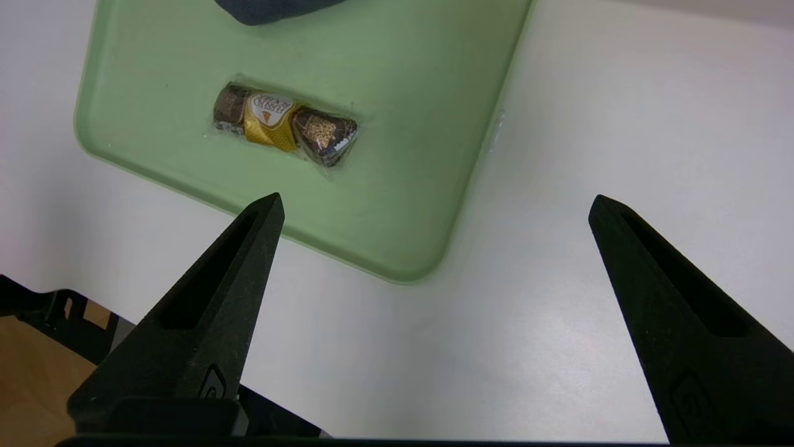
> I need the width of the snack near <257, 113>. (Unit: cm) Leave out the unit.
3.8
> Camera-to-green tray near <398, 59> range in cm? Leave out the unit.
30.1
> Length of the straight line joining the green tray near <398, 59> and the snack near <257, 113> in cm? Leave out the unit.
11.2
